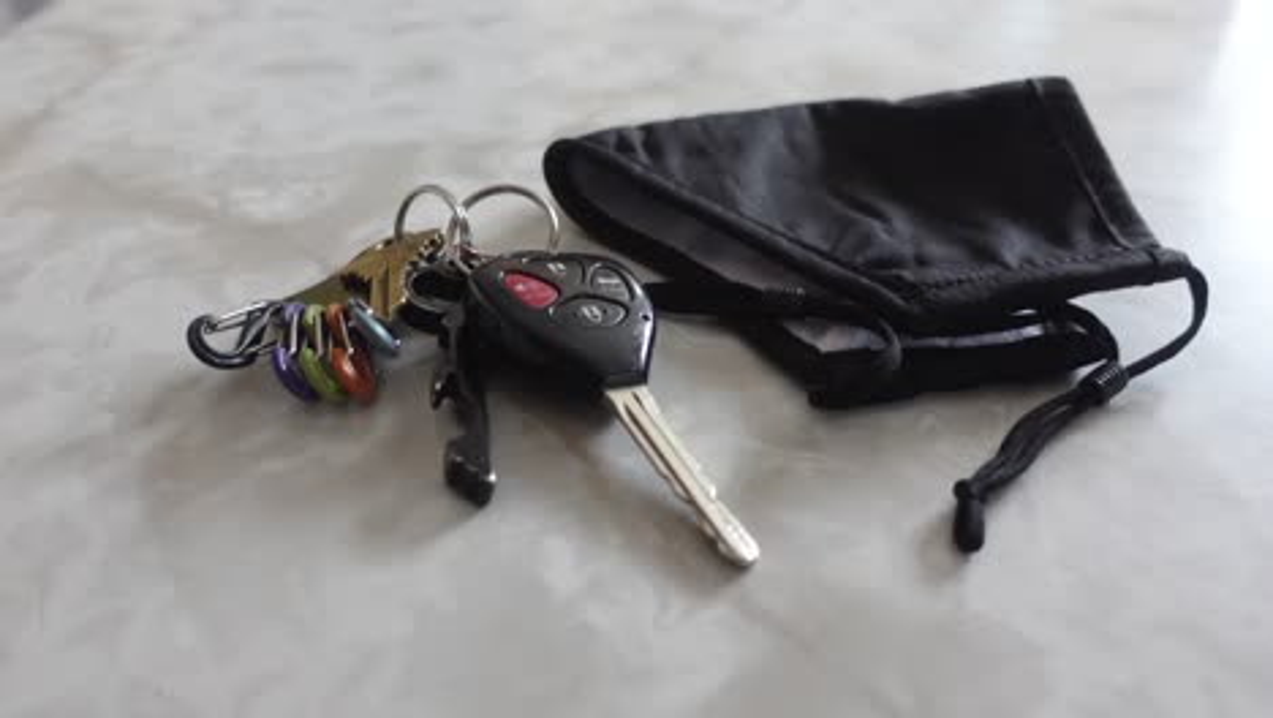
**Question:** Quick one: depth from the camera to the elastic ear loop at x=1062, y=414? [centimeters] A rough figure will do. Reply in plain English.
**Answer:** It's 40 cm away.

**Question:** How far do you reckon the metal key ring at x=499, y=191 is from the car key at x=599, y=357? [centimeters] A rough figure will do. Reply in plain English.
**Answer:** Somewhere around 7 cm.

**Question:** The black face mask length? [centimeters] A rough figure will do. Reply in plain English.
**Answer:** around 15 cm

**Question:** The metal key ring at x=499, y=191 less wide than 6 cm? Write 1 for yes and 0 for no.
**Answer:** 1

